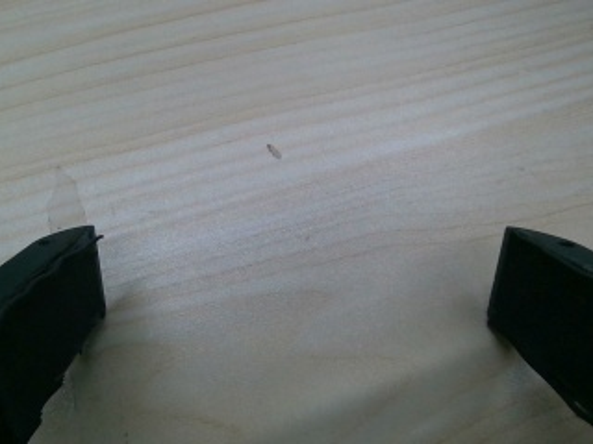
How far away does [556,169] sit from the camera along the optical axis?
122 mm

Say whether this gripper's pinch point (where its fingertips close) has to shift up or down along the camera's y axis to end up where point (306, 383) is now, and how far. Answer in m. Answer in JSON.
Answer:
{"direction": "down", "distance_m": 0.029}

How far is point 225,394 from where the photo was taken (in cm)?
8.9

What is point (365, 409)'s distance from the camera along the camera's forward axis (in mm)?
89

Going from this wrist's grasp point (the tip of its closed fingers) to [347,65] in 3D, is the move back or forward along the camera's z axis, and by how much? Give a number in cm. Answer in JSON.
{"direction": "forward", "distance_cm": 2.2}

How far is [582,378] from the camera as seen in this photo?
6.7cm

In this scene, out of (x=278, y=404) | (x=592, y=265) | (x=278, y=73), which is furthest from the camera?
(x=278, y=73)

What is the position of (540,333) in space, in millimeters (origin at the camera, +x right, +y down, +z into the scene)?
(43, 20, 75)

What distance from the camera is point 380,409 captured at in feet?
0.294

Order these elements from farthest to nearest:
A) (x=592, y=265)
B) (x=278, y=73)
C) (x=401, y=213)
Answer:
(x=278, y=73)
(x=401, y=213)
(x=592, y=265)

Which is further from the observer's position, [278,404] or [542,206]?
[542,206]

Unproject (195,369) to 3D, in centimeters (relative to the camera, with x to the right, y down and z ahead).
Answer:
(-2.3, 3.4, 9.0)

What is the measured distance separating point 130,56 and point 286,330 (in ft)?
0.352

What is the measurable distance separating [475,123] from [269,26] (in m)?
0.077

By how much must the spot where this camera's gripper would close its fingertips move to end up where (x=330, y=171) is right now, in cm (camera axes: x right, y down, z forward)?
(1.1, -2.2, 0.3)

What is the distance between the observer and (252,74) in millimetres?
133

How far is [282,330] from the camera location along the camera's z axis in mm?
96

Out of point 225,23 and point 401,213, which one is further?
point 225,23

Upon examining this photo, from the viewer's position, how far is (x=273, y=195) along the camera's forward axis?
112mm

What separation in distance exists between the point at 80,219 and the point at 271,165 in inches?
2.19

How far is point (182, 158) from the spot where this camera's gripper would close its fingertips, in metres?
0.042

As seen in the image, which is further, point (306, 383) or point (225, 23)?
point (225, 23)

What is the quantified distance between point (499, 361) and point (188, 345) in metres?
0.072

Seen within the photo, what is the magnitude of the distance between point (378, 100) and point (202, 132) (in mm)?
56

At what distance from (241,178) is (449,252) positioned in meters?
0.059

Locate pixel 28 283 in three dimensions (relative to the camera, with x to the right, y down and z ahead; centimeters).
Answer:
(-4.4, 1.0, 6.2)

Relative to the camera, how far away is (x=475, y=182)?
0.118m
